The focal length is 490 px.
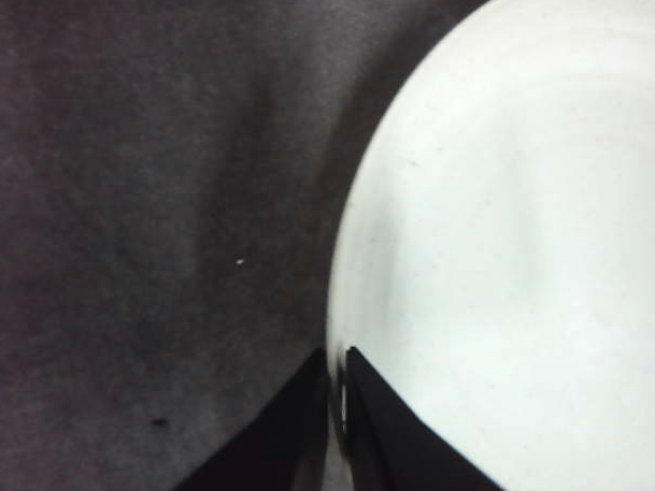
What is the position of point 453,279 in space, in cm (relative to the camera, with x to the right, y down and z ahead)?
(3.8, 1.0, 14.6)

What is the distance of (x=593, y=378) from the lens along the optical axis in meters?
0.16

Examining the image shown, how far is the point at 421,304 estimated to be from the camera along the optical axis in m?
0.14

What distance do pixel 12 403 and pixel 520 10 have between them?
0.575 feet

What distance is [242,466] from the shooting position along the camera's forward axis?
74mm

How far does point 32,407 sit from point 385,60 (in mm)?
136

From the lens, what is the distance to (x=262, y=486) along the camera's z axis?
0.07 meters

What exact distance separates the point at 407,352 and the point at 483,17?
99 millimetres

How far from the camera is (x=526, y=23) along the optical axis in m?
0.14

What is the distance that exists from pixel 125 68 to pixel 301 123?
49mm

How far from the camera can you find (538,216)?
152mm

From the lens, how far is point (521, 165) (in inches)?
5.89

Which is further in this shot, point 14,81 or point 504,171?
point 504,171

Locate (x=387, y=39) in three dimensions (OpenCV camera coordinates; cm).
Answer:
(1.8, -6.3, 14.8)

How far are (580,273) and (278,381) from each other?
10.1cm

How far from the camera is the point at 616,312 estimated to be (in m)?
0.16

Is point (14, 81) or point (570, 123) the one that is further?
point (570, 123)

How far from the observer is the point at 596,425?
0.16 meters

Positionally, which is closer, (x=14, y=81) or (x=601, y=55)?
(x=14, y=81)

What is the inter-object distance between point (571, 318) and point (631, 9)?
0.10 meters

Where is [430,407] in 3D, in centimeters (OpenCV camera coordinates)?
(3.0, 4.8, 14.4)
